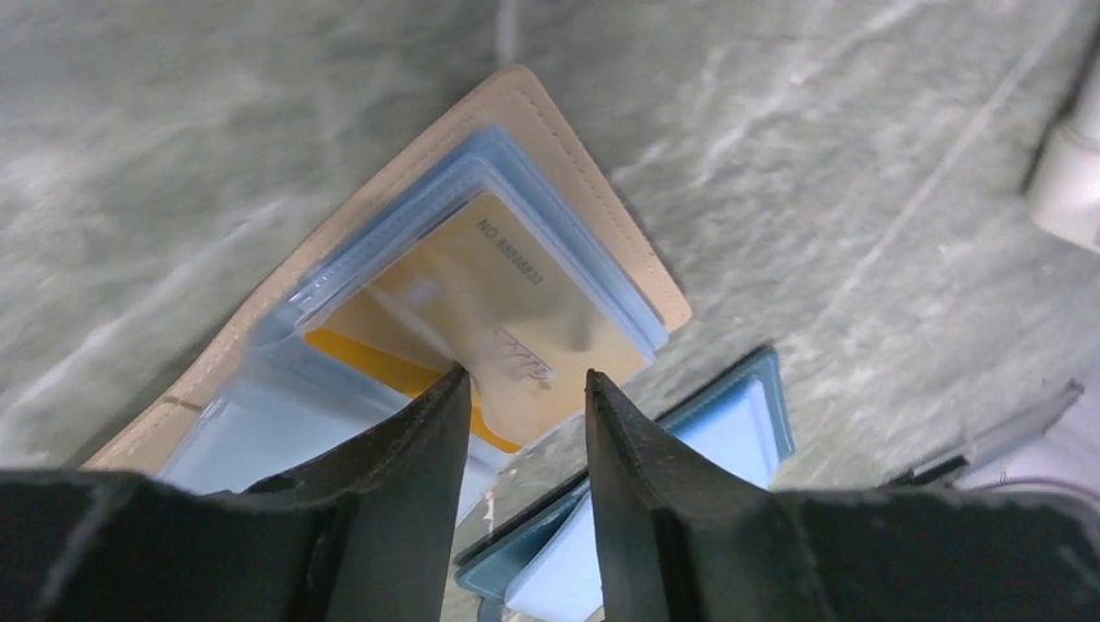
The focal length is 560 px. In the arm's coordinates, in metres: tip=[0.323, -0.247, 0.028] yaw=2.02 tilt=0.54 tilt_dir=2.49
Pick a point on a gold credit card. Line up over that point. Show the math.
Gold credit card: pixel (475, 303)
Spot straight below the gripper: (517, 368)
Error right in the picture ~ -0.009 m
Error up in the picture ~ 0.024 m
Picture right, in the arm's axes = (cos(yaw), sin(yaw)) = (cos(2.02), sin(2.02)) = (-0.434, 0.901)
Picture up, in the arm's axes = (-sin(yaw), cos(yaw)) = (-0.901, -0.434)
Move = error right * picture right + error up * picture up = -0.009 * (-0.434, 0.901) + 0.024 * (-0.901, -0.434) = (-0.018, -0.019) m
New position = tip + move = (0.323, -0.247) + (-0.018, -0.019) = (0.305, -0.266) m
Length of the move = sqrt((-0.018)**2 + (-0.019)**2) = 0.026 m
Lined up before moving (within 0.02 m)? 0.026 >= 0.02, so no
